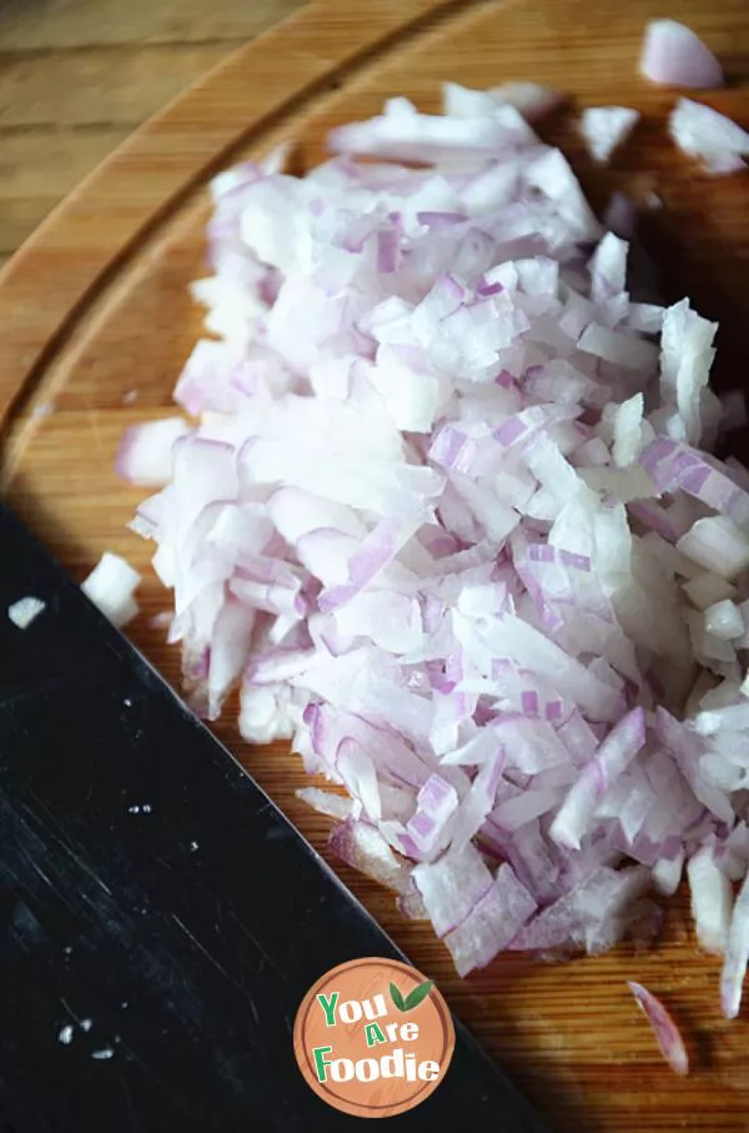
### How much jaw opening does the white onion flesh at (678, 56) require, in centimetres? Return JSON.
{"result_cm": 1.1}

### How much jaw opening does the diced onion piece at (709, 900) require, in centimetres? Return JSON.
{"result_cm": 0.6}

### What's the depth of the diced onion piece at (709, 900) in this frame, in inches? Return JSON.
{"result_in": 10.9}

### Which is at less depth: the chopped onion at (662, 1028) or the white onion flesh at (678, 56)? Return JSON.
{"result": "chopped onion"}

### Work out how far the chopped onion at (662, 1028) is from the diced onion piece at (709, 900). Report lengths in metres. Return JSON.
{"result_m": 0.021}

